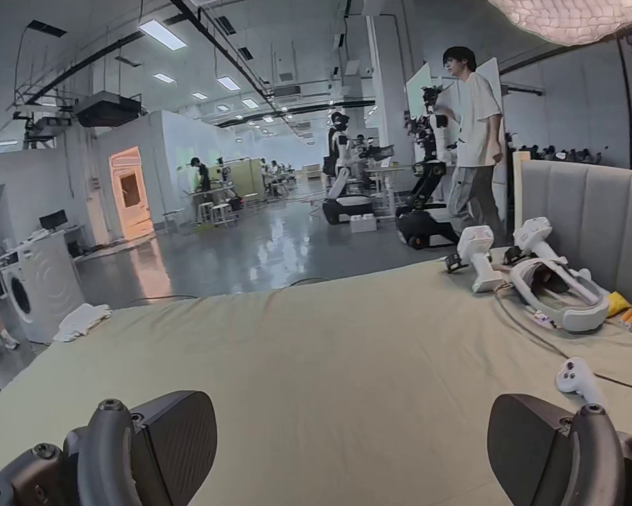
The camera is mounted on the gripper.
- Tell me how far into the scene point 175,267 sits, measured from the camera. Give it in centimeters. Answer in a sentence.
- From the lens, point 175,267 is about 352.8 cm away.
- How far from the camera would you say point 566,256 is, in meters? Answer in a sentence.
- Point 566,256 has a depth from the camera of 0.670 m.
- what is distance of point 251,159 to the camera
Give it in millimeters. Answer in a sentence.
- In camera coordinates, point 251,159 has a depth of 6544 mm.
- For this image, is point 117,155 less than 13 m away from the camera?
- Yep.
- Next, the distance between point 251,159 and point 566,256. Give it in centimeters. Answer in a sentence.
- In the real scene, point 251,159 and point 566,256 are separated by 671.7 cm, point to point.
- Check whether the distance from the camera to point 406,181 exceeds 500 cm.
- Nope.
